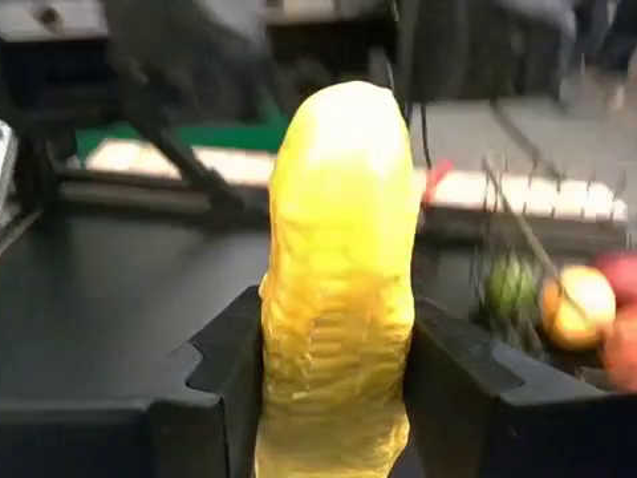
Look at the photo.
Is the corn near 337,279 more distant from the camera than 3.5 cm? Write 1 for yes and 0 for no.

1

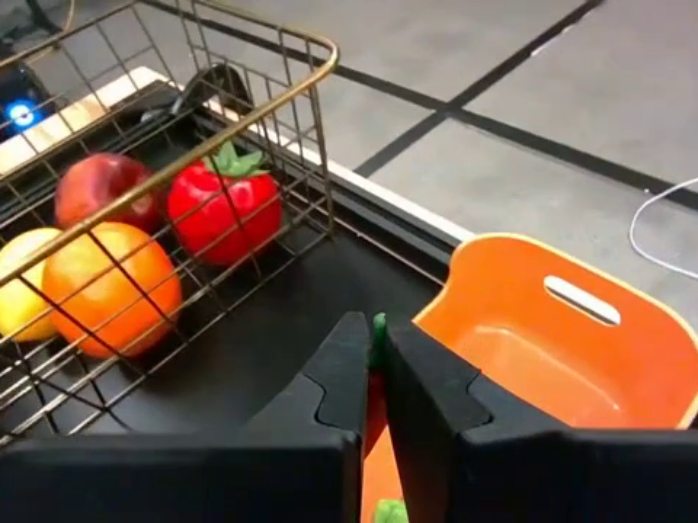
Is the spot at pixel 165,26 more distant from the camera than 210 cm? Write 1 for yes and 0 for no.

1

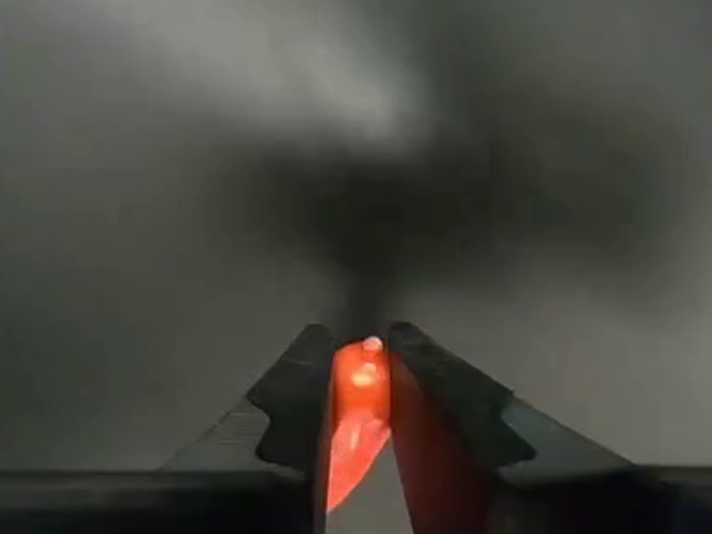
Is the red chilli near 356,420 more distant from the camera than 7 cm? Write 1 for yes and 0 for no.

1

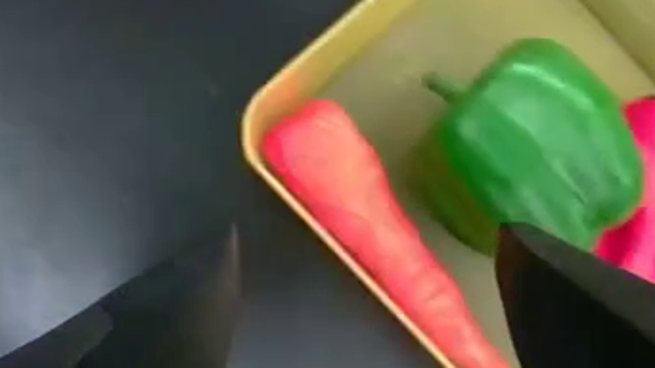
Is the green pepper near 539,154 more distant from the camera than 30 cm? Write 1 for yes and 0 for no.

0

